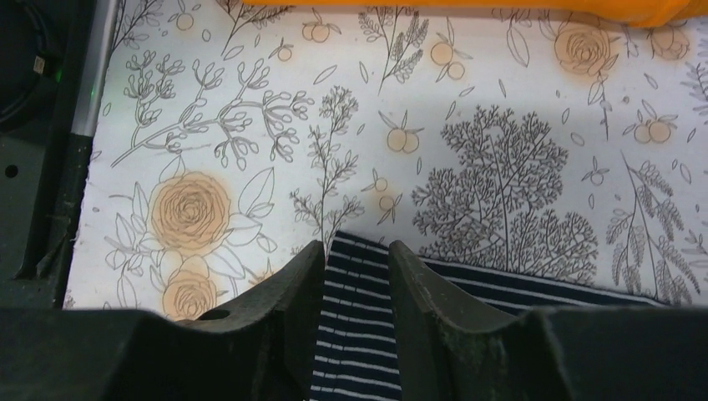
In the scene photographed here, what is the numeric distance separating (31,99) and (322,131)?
134 mm

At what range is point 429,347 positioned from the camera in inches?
2.55

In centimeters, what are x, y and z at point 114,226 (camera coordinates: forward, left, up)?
(17.2, 11.7, -1.1)

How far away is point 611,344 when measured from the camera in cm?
3.2

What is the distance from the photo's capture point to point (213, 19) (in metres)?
0.180

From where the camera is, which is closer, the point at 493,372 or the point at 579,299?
the point at 493,372

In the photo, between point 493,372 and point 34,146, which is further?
point 34,146

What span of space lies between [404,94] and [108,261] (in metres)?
0.162

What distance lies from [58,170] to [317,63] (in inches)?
5.37

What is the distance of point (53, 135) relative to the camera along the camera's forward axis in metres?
0.170

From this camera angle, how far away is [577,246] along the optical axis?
162 mm

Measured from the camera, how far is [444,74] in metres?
0.172

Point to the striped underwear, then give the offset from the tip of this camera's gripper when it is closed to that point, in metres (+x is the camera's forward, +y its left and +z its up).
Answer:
[354,335], offset (0.013, 0.001, -0.040)

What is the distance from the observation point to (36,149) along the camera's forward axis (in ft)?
0.551

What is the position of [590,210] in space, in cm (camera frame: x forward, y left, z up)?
(16.3, -10.6, -0.2)

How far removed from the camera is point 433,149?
169 millimetres

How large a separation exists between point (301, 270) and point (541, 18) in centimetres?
16.5
